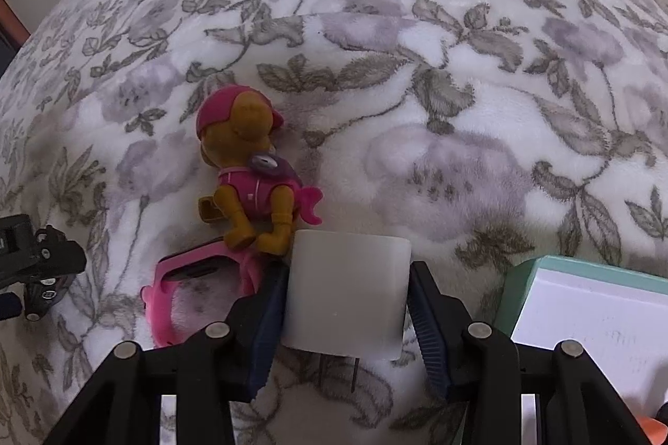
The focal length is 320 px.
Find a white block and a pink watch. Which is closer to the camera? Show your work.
White block: at (349, 282), depth ≈ 10.2 cm
Pink watch: at (206, 259), depth ≈ 12.2 cm
Compare the depths: 10.2 < 12.2
Closer: white block
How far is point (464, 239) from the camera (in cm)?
12.7
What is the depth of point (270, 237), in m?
0.118
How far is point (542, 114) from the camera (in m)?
0.142
